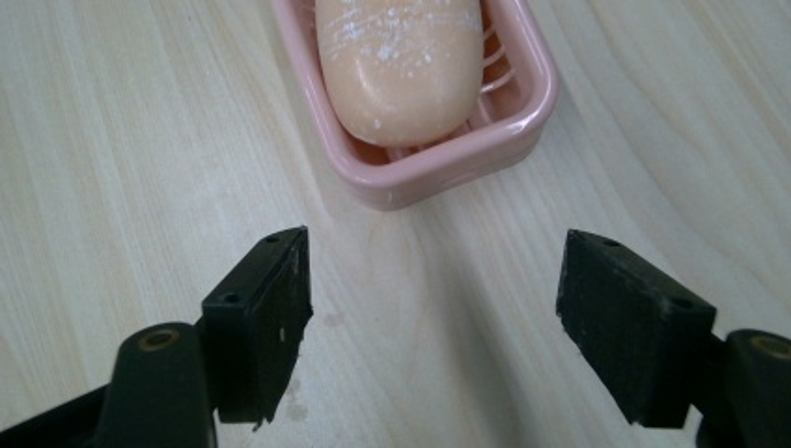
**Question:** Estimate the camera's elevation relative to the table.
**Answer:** 166 millimeters

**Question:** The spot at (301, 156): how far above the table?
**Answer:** 0 millimeters

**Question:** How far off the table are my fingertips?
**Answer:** 54 millimeters

